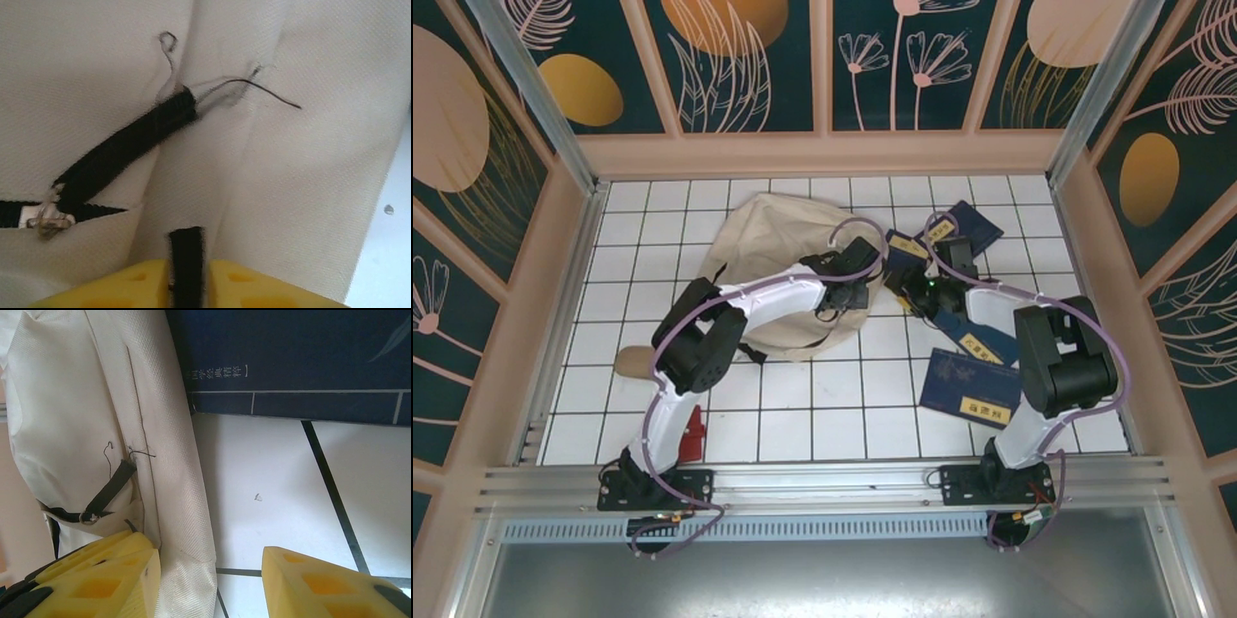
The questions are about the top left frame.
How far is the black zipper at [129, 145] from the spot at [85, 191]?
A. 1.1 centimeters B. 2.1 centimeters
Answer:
B.
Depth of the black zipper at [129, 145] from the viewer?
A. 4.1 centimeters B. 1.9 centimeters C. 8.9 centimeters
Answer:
C.
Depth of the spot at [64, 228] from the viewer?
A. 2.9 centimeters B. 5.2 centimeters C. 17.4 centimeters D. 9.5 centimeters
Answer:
D.
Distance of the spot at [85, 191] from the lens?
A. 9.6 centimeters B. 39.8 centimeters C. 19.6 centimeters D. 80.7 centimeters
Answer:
A.
